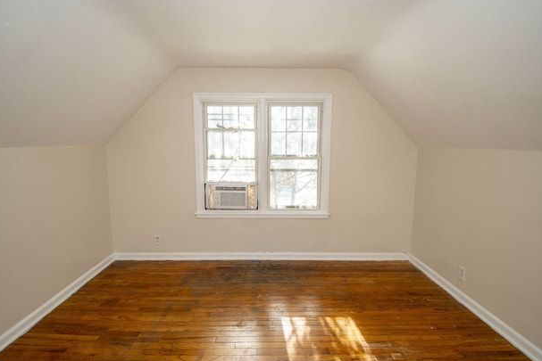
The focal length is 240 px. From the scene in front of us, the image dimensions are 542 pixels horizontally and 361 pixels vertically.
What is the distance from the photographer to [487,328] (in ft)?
6.65

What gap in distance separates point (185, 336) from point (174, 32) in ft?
8.20

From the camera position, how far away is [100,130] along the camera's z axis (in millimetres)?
2593

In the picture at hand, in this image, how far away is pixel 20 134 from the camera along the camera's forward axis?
5.82ft

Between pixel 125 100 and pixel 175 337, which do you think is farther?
pixel 125 100

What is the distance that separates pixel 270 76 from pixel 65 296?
3.22 m

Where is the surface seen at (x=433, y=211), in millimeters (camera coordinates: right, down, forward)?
(1899, 366, 2817)

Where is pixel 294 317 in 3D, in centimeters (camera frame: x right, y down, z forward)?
(20, 122, 210)

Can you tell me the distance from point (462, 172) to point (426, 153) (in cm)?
58

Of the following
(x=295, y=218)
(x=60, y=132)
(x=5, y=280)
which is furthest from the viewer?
(x=295, y=218)

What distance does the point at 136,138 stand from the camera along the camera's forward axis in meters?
2.95

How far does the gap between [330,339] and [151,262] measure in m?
2.38

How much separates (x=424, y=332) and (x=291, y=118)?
2.55m

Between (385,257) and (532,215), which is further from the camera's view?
(385,257)

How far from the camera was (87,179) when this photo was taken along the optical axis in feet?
8.70

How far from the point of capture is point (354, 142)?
3.06 m

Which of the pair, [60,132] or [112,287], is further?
[112,287]

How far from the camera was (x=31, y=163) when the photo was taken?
1.98m

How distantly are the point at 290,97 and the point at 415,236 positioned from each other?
2.42m

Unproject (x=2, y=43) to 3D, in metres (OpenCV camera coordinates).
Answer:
(-1.39, -0.71, 1.20)

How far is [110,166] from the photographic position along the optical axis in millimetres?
2985

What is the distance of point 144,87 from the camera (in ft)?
8.56

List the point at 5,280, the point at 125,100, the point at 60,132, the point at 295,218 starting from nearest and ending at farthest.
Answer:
1. the point at 5,280
2. the point at 60,132
3. the point at 125,100
4. the point at 295,218
